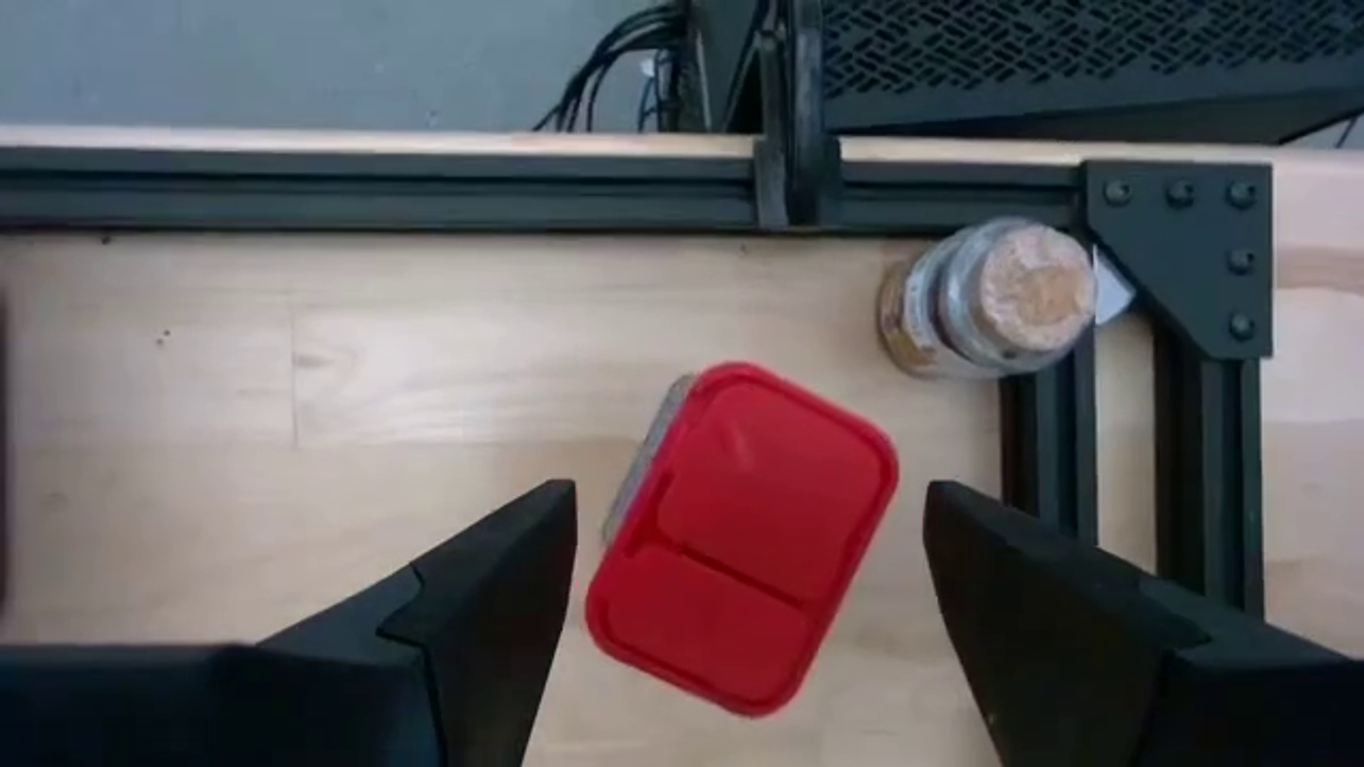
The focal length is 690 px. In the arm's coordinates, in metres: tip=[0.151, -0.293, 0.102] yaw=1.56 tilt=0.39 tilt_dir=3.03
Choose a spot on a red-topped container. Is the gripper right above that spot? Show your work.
Red-topped container: at (755, 497)
Spot straight below the gripper: (731, 483)
Error right in the picture ≈ 0.005 m
Error up in the picture ≈ -0.003 m
Picture right, in the arm's axes = (cos(yaw), sin(yaw)) = (cos(1.56), sin(1.56)) = (0.011, 1.000)
Picture up, in the arm's axes = (-sin(yaw), cos(yaw)) = (-1.000, 0.011)
Move = error right · picture right + error up · picture up = 0.005 · (0.011, 1.000) + (-0.003) · (-1.000, 0.011) = (0.003, 0.005) m
Target = tip + move = (0.151, -0.293) + (0.003, 0.005) = (0.154, -0.288) m
Length of the move = √(0.003² + 0.005²) = 0.006 m
Lined up (within 0.02 m)? 0.006 < 0.02, so yes
